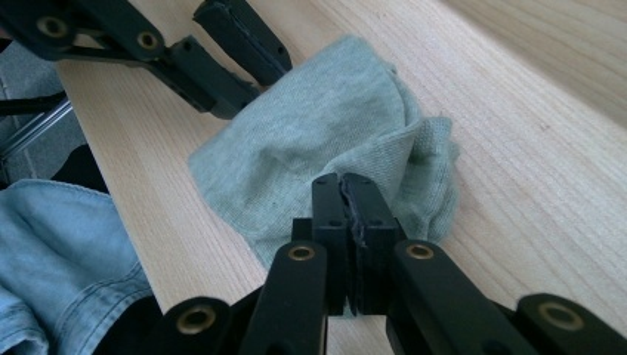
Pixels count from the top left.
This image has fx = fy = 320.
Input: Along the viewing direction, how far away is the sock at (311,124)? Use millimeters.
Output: Approx. 107mm.
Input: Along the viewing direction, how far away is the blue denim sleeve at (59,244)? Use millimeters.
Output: Approx. 249mm.
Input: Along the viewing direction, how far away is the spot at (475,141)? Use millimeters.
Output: Approx. 117mm.
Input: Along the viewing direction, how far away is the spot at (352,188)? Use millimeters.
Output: Approx. 82mm.
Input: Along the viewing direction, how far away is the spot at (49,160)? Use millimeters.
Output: Approx. 1019mm.
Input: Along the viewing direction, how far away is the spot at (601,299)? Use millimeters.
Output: Approx. 95mm.
